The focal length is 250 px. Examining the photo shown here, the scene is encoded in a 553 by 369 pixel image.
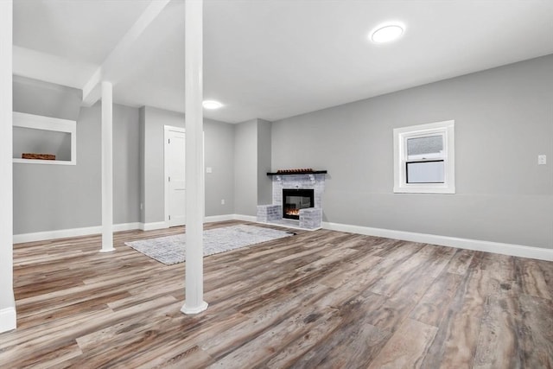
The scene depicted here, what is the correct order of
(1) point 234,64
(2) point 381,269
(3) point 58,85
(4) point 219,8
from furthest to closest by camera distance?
1. (3) point 58,85
2. (1) point 234,64
3. (2) point 381,269
4. (4) point 219,8

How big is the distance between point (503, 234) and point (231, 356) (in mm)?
3999

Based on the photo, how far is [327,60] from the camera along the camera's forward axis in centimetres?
339

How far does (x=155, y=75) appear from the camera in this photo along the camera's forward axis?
12.6 ft

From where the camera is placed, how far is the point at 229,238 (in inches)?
174

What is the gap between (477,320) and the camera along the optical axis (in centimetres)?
178

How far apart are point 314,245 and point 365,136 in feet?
7.86

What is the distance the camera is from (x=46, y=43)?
9.77 ft

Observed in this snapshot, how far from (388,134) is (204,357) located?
14.6 feet

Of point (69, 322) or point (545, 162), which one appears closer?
point (69, 322)

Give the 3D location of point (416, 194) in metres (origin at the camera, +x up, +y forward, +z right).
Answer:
(-0.18, 4.27, 2.36)

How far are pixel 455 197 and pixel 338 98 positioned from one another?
2.65m

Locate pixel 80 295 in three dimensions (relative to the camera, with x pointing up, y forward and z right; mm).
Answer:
(-950, 2166, -1681)

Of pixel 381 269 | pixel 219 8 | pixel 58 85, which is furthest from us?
pixel 58 85

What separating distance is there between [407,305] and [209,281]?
177cm

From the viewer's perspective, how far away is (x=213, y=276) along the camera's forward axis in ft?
8.54

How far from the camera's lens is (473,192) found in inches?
147

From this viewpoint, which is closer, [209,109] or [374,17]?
[374,17]

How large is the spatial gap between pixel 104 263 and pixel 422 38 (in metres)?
4.57

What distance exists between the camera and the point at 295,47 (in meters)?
3.07

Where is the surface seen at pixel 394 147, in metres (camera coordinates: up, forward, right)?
(0.66, 4.50, 2.11)

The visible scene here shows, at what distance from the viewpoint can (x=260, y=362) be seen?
133 centimetres

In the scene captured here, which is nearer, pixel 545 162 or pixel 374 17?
pixel 374 17
